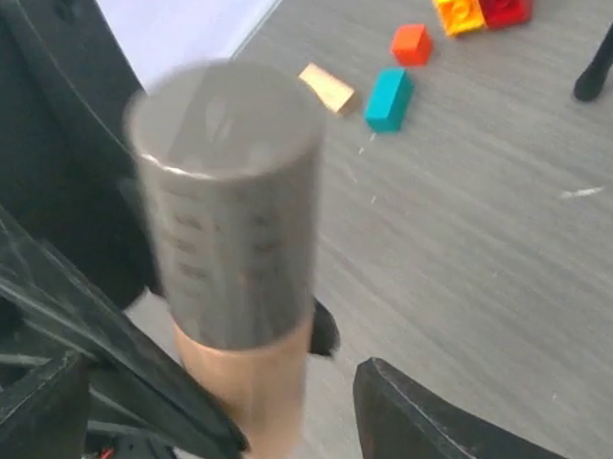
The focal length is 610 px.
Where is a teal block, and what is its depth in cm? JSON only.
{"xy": [389, 97], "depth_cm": 51.9}
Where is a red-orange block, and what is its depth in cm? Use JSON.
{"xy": [504, 2], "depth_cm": 47.4}
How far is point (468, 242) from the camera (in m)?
0.458
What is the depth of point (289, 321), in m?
0.122
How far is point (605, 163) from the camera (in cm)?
41.7
